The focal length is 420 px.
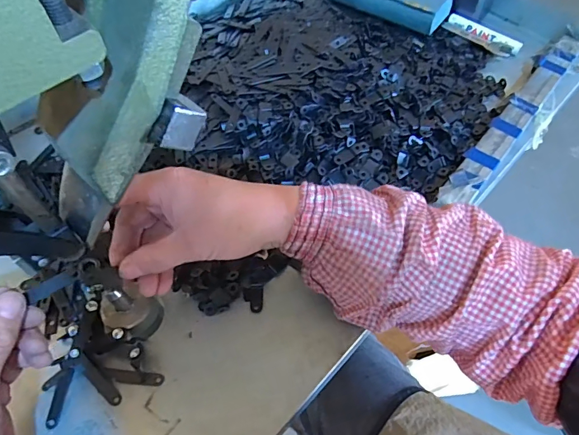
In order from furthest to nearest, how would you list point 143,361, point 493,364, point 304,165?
point 304,165
point 143,361
point 493,364

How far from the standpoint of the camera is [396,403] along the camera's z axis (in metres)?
0.476

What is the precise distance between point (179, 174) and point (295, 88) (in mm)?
218

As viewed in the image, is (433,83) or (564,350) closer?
(564,350)

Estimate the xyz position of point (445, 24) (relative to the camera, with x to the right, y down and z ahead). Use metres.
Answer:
(0.206, -0.252, 0.551)

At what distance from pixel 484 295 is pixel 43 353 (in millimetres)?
289

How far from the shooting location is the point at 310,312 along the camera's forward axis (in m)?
0.343

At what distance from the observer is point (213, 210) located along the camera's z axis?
0.271 m

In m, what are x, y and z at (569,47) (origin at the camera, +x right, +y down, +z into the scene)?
(0.346, -0.209, 0.506)

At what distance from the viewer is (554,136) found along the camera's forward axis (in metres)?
1.548

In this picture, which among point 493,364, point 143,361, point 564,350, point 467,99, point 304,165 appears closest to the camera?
point 564,350

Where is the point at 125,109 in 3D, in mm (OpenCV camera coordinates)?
(-69, -45, 186)

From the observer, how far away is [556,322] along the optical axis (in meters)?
0.259

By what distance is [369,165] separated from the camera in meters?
0.414

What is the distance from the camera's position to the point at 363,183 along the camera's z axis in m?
0.406

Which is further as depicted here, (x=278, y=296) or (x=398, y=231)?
(x=278, y=296)

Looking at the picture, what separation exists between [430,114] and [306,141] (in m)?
0.143

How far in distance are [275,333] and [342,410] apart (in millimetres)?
213

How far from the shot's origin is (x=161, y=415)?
1.005 feet

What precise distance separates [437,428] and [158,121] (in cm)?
45.3

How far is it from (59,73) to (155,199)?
0.135 m

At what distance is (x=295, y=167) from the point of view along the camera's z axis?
40.8 centimetres
